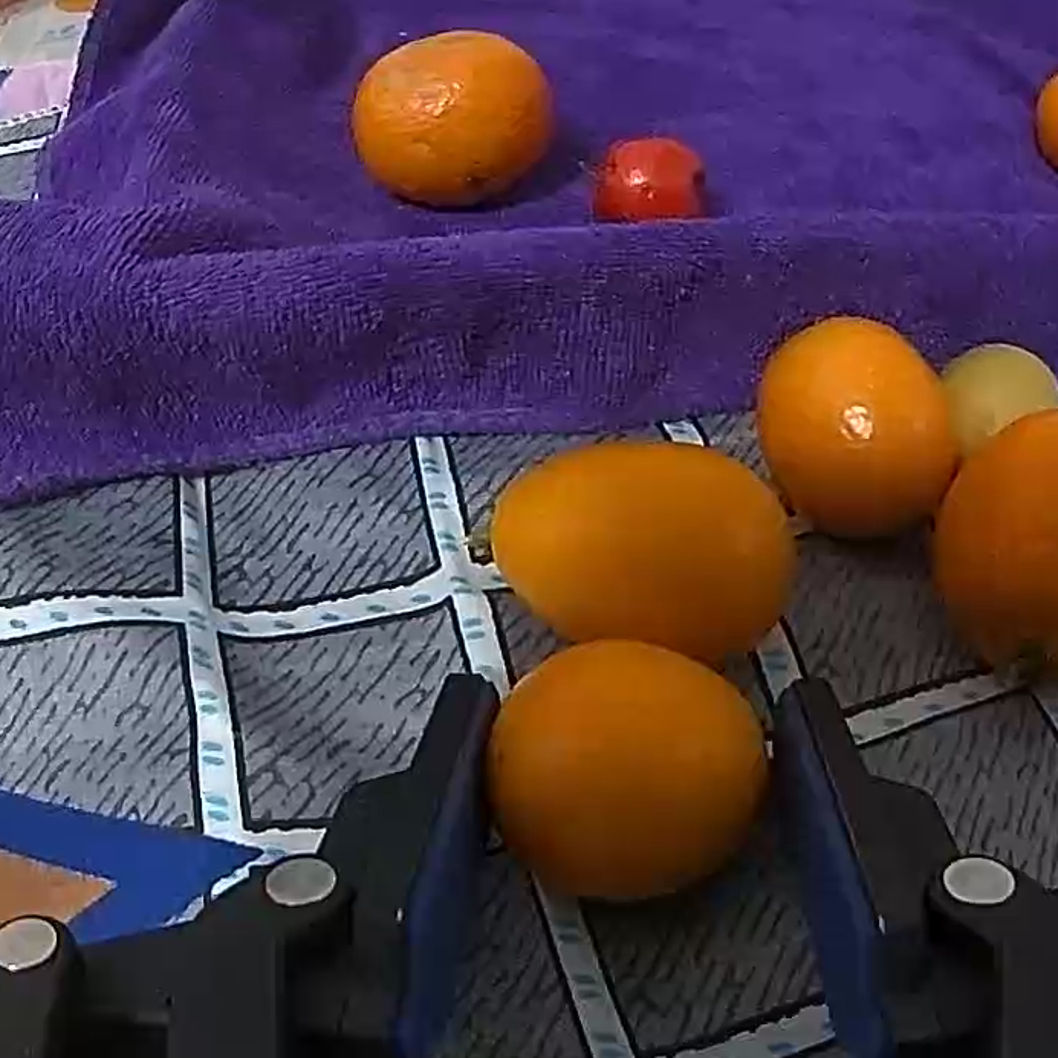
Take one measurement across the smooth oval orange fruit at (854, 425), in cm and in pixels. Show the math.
Real size ≈ 3.5 cm
Opposite edges: (809, 325), (901, 527)
Size in the image = √((901 - 809)² + (527 - 325)²) = 222 px
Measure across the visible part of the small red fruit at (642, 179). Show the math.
Real size ≈ 2.1 cm
Opposite edges: (597, 179), (704, 179)
Size in the image = 704 - 597 = 107 px
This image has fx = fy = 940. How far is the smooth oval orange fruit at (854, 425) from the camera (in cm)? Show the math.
Depth = focal length × real size / size in the image = 940 × 3.5 / 222 = 14.8 cm
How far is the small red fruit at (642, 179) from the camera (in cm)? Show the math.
Depth = focal length × real size / size in the image = 940 × 2.1 / 107 = 18.4 cm
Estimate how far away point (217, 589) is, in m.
0.13
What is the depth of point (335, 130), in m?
0.21
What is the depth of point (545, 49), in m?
0.25
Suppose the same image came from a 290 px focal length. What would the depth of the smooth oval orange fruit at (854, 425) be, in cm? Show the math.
Depth = focal length × real size / size in the image = 290 × 3.5 / 222 = 4.6 cm
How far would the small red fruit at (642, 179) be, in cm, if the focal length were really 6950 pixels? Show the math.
Depth = focal length × real size / size in the image = 6950 × 2.1 / 107 = 136.4 cm
